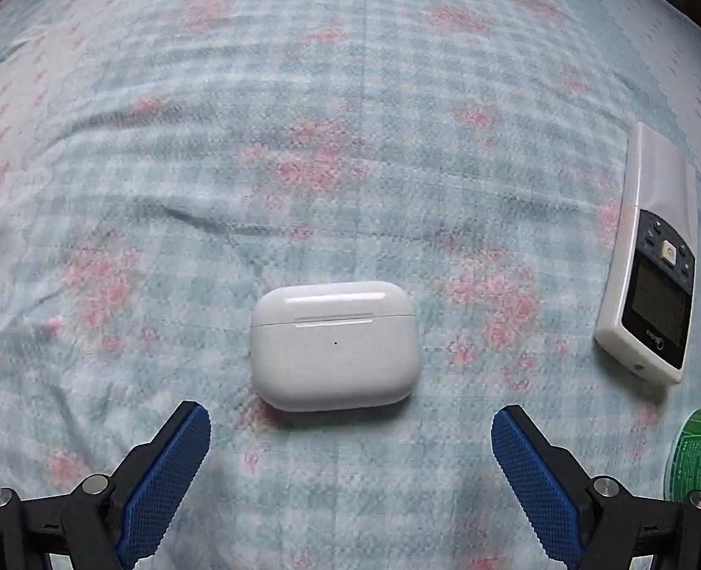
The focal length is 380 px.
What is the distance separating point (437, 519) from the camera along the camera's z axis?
117 mm

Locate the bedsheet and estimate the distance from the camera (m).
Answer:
(291, 82), 0.174 m

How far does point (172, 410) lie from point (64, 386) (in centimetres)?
5.2

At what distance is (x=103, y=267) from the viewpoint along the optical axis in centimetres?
13.9

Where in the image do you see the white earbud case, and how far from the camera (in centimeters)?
(332,346), 12.3 centimeters

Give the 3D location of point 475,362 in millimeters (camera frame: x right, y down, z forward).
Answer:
(48, 29, 138)

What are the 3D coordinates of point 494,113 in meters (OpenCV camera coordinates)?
(0.076, -0.092, 0.177)

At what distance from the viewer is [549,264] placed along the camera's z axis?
0.154m

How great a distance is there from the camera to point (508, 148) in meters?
0.170

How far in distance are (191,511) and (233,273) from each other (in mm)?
93

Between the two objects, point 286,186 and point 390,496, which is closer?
point 390,496

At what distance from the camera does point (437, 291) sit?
0.480ft

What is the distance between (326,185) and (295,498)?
12.3cm

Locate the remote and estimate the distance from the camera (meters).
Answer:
(652, 257), 0.141 meters

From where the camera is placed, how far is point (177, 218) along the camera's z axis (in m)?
0.149

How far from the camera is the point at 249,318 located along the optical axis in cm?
13.8

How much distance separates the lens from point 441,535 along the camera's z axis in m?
0.115

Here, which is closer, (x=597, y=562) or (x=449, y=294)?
(x=597, y=562)

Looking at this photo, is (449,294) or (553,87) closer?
(449,294)

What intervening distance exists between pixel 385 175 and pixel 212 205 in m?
0.075
